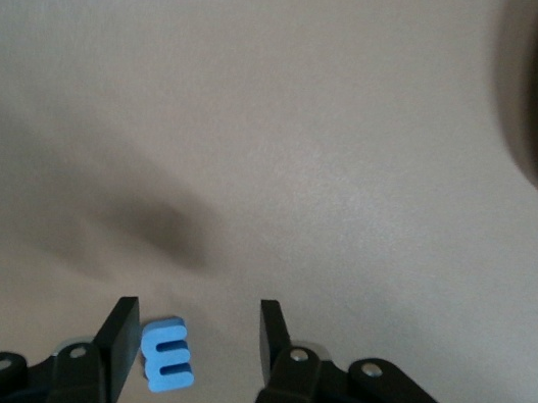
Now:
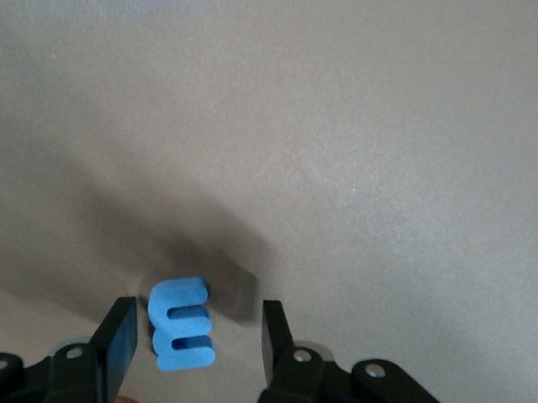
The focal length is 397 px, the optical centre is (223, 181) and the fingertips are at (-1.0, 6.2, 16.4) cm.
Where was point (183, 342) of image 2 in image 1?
[168, 369]
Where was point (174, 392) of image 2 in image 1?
out of view
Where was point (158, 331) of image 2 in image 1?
[149, 361]
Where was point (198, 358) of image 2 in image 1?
[181, 381]
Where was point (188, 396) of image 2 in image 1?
out of view
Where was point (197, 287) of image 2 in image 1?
[178, 326]
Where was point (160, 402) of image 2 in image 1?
out of view
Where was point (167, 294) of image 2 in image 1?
[155, 333]
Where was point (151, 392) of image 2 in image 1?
out of view
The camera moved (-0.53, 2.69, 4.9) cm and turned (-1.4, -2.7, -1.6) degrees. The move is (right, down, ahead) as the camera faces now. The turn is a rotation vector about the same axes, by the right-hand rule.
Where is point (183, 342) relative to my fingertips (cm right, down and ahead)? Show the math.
Match in image 1: (168, 369)
Lens distortion: small
Without the rotation = (168, 369) rotated by (1.4, 2.7, 1.6) degrees = (182, 355)
Disparity in y = 355 - 342 = 13 px
Pixels from centre = 355 - 181 = 174 px
Depth = (focal length · move down - pixels from centre · move ahead) / disparity = (397 · 2.69 - 174 · 4.9) / 13 = (1067.93 - 852.6) / 13 = 215.33 / 13 = 16.6 cm
Right of the camera = (x - centre x) · depth / focal length = (183 - 223) · 16.6 / 397 = -1.7 cm
Down from the camera = (y - centre y) · depth / focal length = (342 - 181) · 16.6 / 397 = 6.7 cm
From the fingertips = (right, down, depth) - fingertips = (-1.7, 6.7, 16.6) - (-1.0, 6.2, 16.4) = (-0.7, 0.5, 0.2) cm
Would the fingertips close on that exact spot? yes
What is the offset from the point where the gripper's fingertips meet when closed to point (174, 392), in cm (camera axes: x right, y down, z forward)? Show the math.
Match in image 1: out of view, so can't triangulate
Depth by eye ≈ 17.0 cm
Right of the camera = (x - centre x) · depth / focal length = (174 - 223) · 17.0 / 397 = -2.1 cm
Down from the camera = (y - centre y) · depth / focal length = (392 - 181) · 17.0 / 397 = 9.0 cm
From the fingertips = (right, down, depth) - fingertips = (-2.1, 9.0, 17.0) - (-1.0, 6.2, 16.4) = (-1.1, 2.8, 0.6) cm
Would the fingertips close on that exact spot? no
